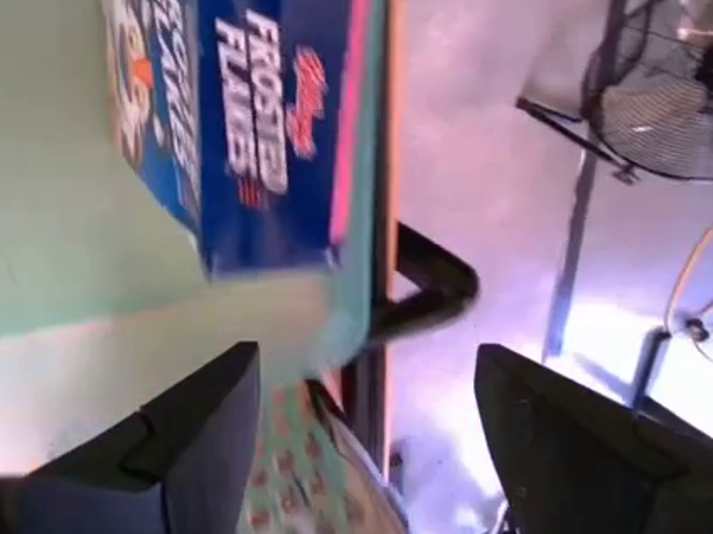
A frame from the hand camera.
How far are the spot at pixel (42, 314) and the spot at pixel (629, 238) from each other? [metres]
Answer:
2.097 metres
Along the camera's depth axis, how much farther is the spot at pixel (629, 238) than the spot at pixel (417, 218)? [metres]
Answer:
0.555 metres
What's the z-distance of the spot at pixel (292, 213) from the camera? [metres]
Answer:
0.117 metres
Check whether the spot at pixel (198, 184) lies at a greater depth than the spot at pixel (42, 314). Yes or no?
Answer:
no
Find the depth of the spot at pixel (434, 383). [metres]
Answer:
1.812 metres
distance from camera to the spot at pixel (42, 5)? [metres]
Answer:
0.183 metres
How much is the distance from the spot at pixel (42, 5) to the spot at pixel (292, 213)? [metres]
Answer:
0.139 metres
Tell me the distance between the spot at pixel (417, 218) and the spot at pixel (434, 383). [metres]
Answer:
0.632 metres
